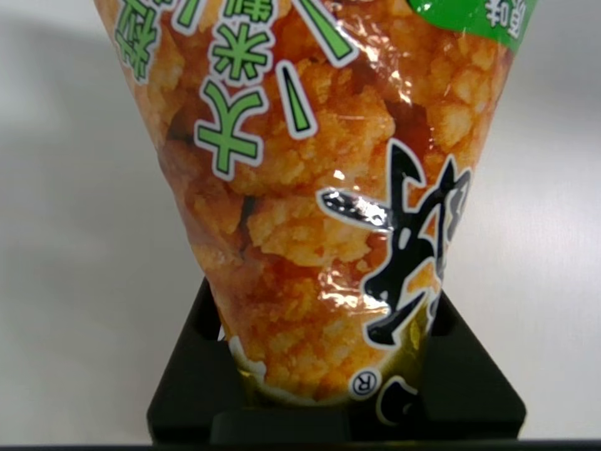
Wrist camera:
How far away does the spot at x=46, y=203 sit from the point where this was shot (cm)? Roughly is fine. 17
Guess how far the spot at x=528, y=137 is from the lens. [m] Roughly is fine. 0.18
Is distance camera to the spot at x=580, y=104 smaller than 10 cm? no
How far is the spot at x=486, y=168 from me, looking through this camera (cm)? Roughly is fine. 18
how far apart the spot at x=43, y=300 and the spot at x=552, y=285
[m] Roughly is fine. 0.22
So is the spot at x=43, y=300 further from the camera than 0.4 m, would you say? no
